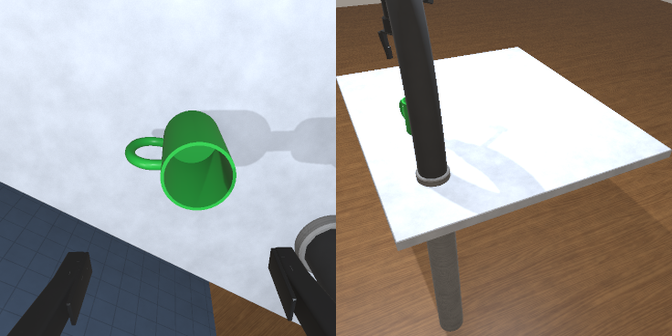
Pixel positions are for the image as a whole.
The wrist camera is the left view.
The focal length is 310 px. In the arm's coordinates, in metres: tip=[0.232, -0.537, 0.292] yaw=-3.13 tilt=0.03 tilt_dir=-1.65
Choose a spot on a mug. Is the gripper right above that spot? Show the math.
Mug: at (192, 166)
Where the gripper would land: (176, 135)
Error right in the image ≈ 0.019 m
Error up in the image ≈ -0.035 m
Image right, in the arm's axes = (cos(yaw), sin(yaw)) = (cos(-3.13), sin(-3.13)) = (-1.000, -0.012)
Image up, in the arm's axes = (-sin(yaw), cos(yaw)) = (0.012, -1.000)
Move = error right × image right + error up × image up = 0.019 × (-1.000, -0.012) + (-0.035) × (0.012, -1.000) = (-0.019, 0.035) m
Target = tip + move = (0.232, -0.537) + (-0.019, 0.035) = (0.213, -0.502) m
Length of the move = √((-0.019)² + 0.035²) = 0.040 m
Lined up (within 0.02 m)? 0.040 ≥ 0.02, so no
